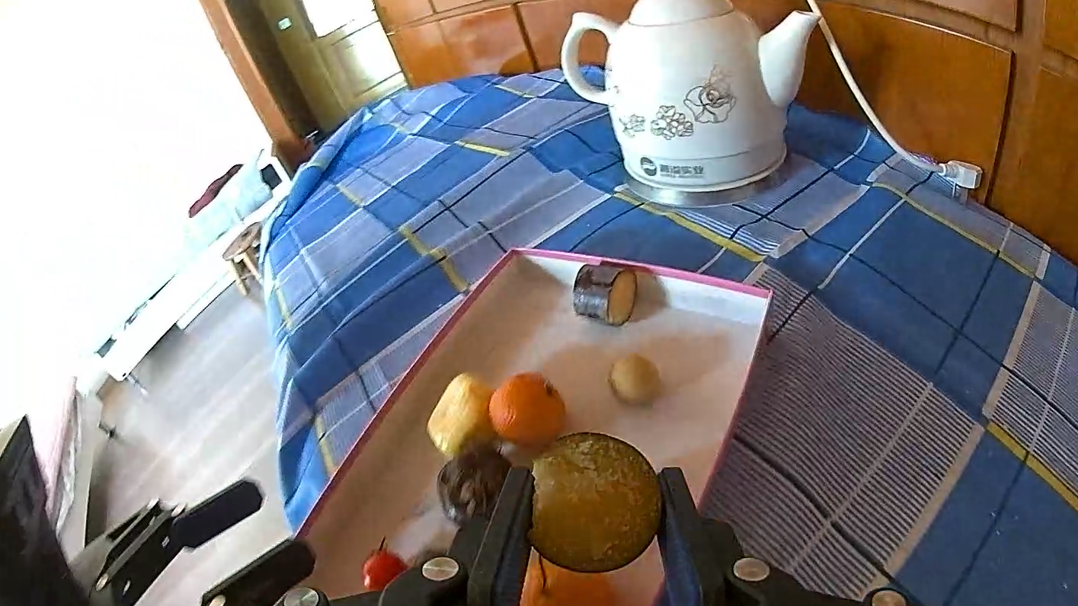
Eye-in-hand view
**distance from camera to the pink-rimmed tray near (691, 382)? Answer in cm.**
25.4 cm

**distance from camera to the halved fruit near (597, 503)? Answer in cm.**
9.9 cm

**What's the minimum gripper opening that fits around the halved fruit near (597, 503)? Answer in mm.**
30 mm

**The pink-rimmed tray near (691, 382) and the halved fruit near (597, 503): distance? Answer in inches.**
6.5 in

